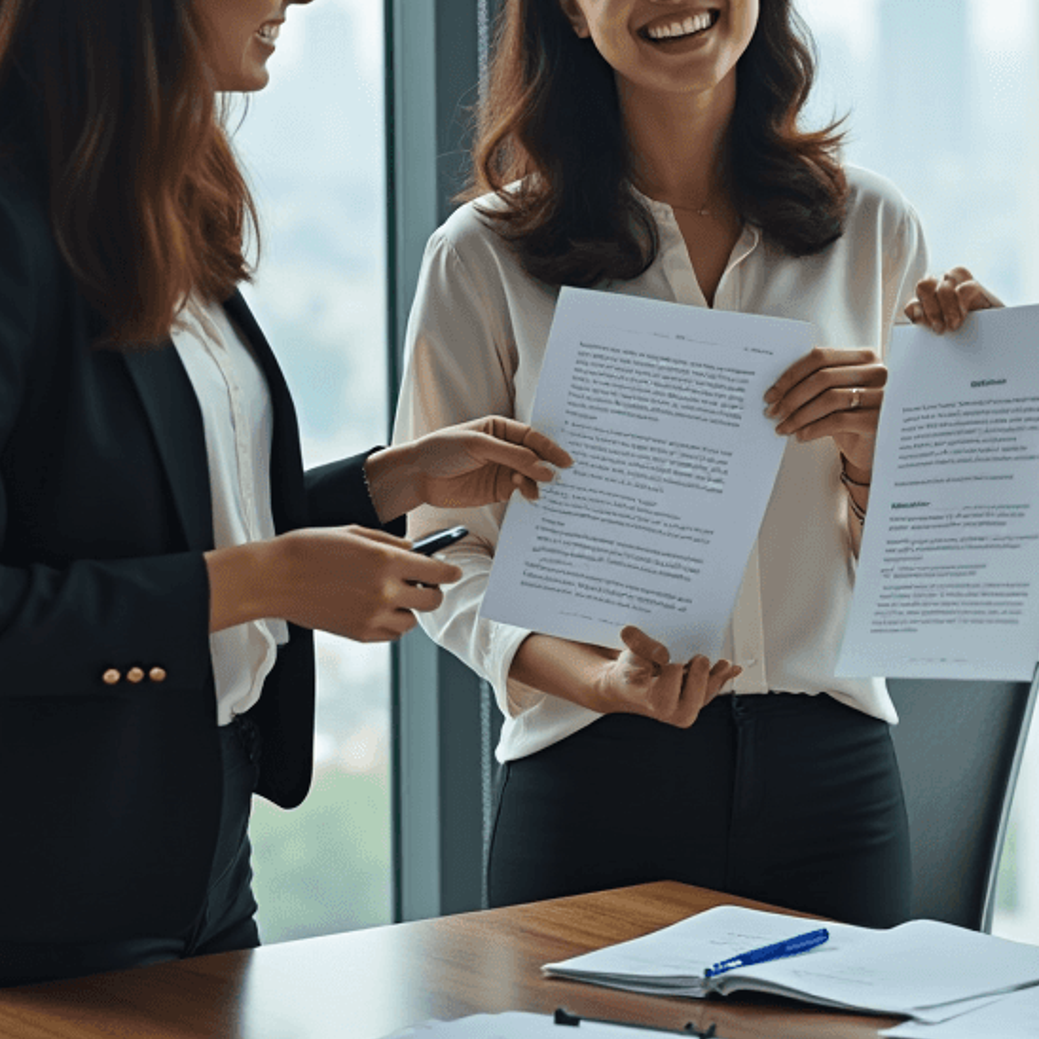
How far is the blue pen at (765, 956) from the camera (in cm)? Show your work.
Opposite edges: (703, 975), (828, 934)
Physical span across the view ≈ 11.4 cm
Span in pixels = √((828 − 703)² + (975 − 934)²) = 132 px
Focal length ≈ 2330 px
Depth = focal length × physical span / span in pixels = 2330 × 11.4 / 132 = 201.2 cm
